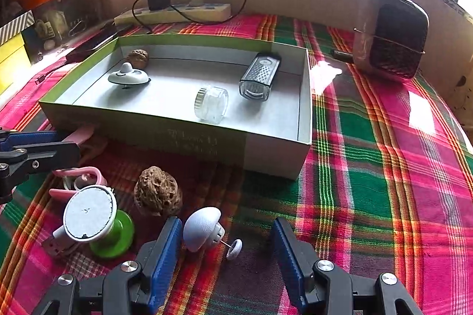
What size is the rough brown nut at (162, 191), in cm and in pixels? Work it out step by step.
Physical span ≈ 2.7 cm
Edges: (133, 191), (181, 191)
Span in the image = 181 - 133 = 48 px
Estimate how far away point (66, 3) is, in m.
0.341
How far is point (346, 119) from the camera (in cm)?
19.0
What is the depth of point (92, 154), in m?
0.153
